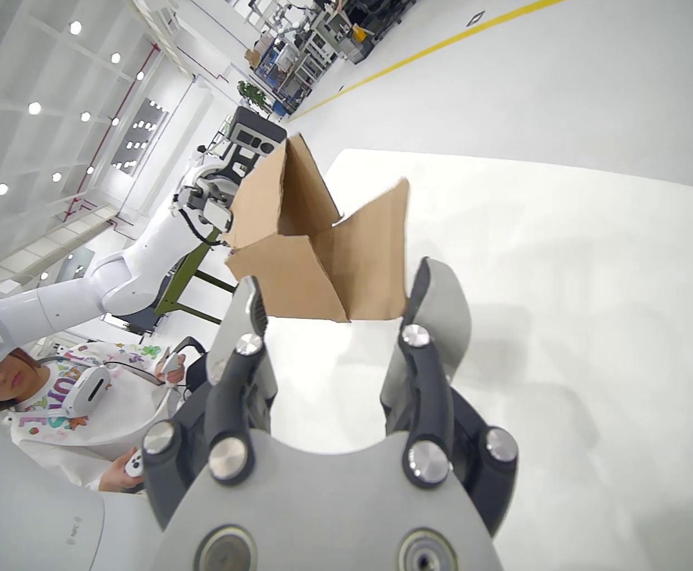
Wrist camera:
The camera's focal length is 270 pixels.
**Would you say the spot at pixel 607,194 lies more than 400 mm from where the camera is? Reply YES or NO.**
NO.

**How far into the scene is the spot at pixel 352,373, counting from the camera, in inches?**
About 13.2 in.

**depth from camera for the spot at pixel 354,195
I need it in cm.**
About 51.4 cm.

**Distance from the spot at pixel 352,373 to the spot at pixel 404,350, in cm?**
About 27.0 cm.

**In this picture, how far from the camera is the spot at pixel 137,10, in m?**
About 3.386 m.

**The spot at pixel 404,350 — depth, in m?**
About 0.082 m.

